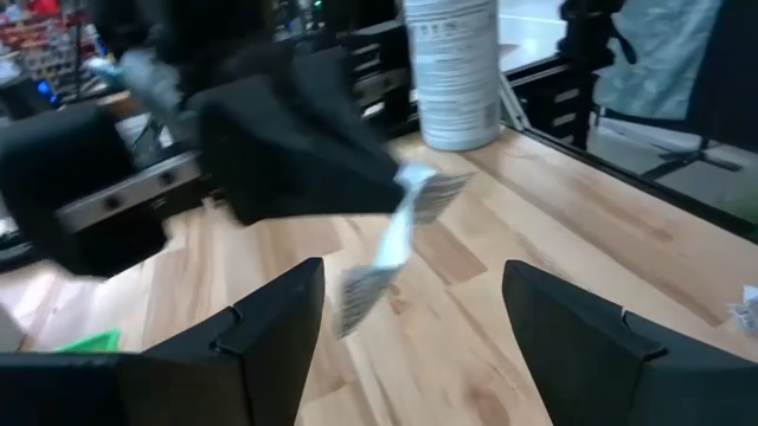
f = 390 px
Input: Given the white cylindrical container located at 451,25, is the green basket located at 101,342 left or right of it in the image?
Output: left
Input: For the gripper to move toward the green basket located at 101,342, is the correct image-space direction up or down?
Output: down
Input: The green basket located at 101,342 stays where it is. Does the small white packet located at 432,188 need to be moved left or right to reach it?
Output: left
